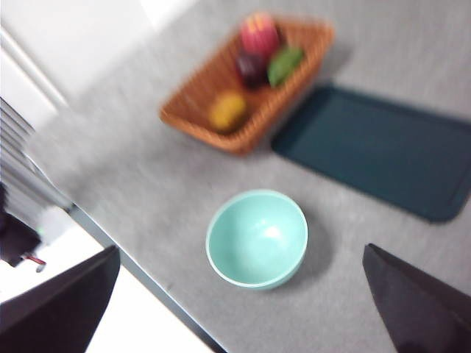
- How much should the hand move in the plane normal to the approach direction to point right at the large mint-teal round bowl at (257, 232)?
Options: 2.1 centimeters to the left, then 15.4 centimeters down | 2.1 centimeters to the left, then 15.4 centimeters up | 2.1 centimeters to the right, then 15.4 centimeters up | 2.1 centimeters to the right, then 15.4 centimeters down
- 2.1 centimeters to the right, then 15.4 centimeters down
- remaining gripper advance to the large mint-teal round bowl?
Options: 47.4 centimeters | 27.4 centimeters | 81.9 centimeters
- 27.4 centimeters
